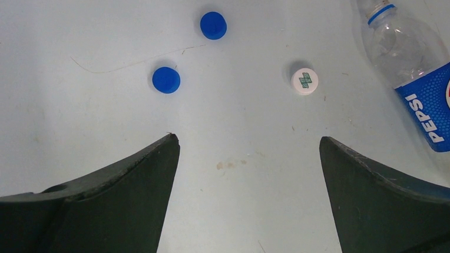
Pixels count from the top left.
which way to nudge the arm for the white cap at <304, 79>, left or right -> Right, no doubt.
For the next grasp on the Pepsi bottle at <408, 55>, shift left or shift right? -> Easy: right.
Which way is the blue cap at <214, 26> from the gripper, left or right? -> Left, I think.
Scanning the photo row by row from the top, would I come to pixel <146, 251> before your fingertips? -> No.
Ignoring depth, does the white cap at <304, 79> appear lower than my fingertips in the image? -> No.
